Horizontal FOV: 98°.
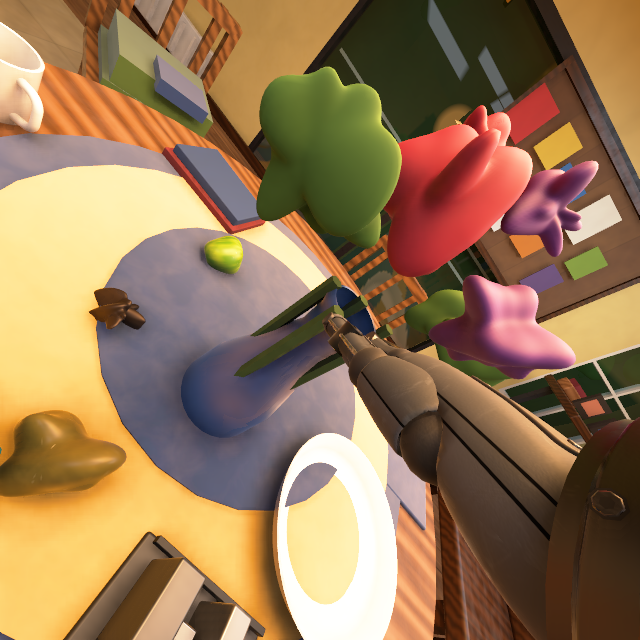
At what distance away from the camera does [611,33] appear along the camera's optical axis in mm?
1689

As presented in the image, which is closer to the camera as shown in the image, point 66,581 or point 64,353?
point 66,581

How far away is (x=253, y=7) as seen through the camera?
85.49 inches

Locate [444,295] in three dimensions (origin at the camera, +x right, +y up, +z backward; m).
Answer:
(0.151, 0.030, -0.335)

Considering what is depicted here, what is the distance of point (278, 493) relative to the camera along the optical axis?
15.82 inches

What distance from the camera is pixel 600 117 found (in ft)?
6.003

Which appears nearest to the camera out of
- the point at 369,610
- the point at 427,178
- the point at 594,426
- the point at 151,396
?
the point at 427,178

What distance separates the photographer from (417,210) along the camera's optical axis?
0.213m

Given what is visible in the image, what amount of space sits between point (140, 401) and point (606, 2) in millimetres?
3064

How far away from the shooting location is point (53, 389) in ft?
0.947

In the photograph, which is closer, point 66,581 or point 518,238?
point 66,581

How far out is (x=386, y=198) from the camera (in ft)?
0.593

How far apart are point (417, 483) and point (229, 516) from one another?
1.838 ft

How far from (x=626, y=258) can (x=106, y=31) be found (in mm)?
3429

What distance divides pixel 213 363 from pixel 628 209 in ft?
9.869

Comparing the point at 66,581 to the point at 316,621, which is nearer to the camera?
the point at 66,581

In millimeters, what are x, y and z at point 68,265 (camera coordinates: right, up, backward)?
(-324, 70, -355)

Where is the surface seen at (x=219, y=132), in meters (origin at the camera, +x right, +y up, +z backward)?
(-0.922, 1.719, -2.533)

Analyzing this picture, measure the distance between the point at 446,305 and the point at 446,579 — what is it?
139.0 centimetres

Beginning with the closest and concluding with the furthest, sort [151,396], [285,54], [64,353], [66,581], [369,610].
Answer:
[66,581]
[64,353]
[151,396]
[369,610]
[285,54]

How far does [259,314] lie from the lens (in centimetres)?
57.9

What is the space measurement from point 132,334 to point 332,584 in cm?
46.8

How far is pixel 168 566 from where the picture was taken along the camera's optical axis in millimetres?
247
